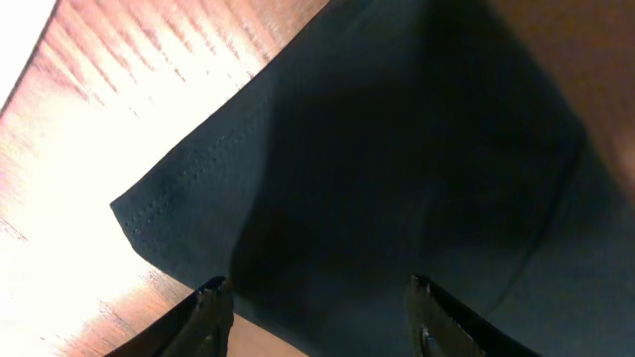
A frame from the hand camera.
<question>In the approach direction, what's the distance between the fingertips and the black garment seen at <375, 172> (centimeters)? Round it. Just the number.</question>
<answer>3</answer>
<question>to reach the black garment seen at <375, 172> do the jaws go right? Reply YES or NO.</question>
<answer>YES</answer>
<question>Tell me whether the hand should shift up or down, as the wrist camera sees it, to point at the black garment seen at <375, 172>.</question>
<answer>up</answer>
